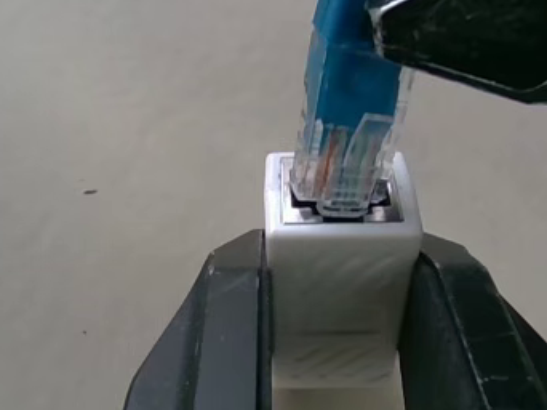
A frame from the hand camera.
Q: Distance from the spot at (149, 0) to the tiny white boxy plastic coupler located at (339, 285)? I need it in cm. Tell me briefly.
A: Just about 8.3 cm.
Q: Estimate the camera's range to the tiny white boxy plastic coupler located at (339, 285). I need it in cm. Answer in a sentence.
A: The tiny white boxy plastic coupler located at (339, 285) sits about 8.3 cm away.
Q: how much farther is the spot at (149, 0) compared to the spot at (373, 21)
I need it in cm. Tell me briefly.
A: 7.3 cm more distance.
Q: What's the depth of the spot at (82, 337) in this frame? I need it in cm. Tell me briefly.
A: Estimated at 9.9 cm.
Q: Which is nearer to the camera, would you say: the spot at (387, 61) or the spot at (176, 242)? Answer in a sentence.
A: The spot at (387, 61) is in front.
